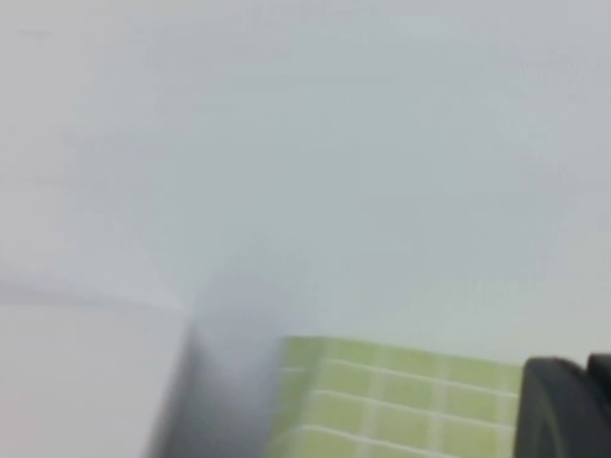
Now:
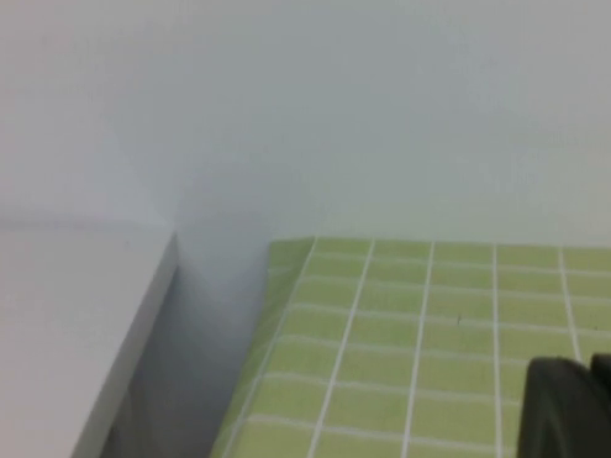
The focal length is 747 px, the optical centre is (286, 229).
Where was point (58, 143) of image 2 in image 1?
[77, 251]
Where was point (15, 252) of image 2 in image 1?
[28, 347]
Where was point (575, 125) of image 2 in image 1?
[584, 286]
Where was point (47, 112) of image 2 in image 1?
[68, 223]
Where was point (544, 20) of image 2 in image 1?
[561, 191]
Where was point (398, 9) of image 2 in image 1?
[417, 166]
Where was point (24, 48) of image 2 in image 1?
[49, 164]
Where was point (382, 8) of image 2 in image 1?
[402, 163]
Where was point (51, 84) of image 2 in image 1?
[73, 198]
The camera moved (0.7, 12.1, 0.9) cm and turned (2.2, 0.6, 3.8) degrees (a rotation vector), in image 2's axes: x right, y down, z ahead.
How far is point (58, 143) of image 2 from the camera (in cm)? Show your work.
Match in image 1: (77, 251)
Lens distortion: small
With the camera's turn undone = (77, 251) rotated by (-2.2, -0.6, -3.8) degrees = (71, 294)
Disparity in y = 294 − 143 = 151 px
Pixels from centre = 294 − 229 = 65 px
Depth = (focal length × move down − pixels from centre × move ahead) ÷ disparity = (747 × 12.1 − 65 × 0.9) ÷ 151 = (9038.7 − 58.5) ÷ 151 = 8980.2 ÷ 151 = 59.5 cm
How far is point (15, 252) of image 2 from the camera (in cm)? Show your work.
Match in image 1: (28, 347)
Lens distortion: small
With the camera's turn undone = (28, 347) rotated by (-2.2, -0.6, -3.8) degrees = (27, 394)
Disparity in y = 394 − 252 = 142 px
Pixels from centre = 394 − 229 = 165 px
Depth = (focal length × move down − pixels from centre × move ahead) ÷ disparity = (747 × 12.1 − 165 × 0.9) ÷ 142 = (9038.7 − 148.5) ÷ 142 = 8890.2 ÷ 142 = 62.6 cm
